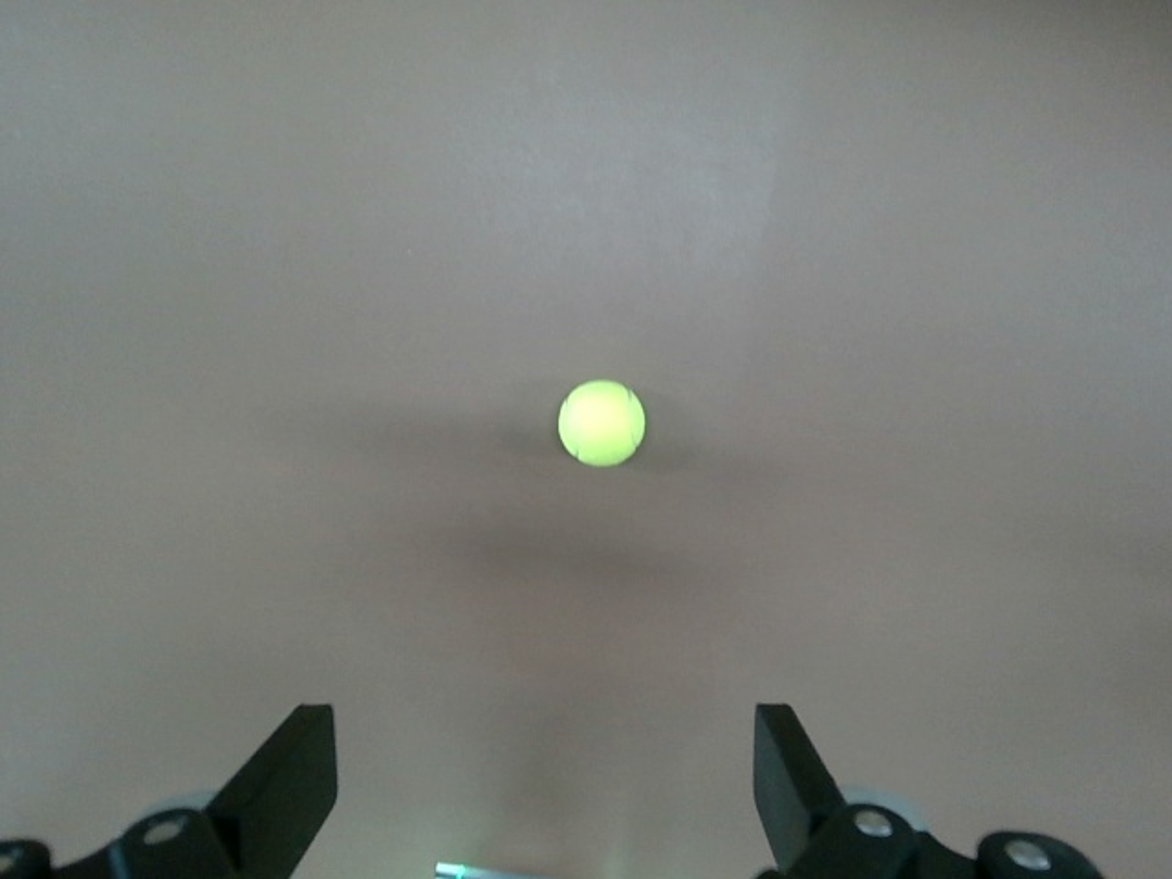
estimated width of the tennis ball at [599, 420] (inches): 2.4
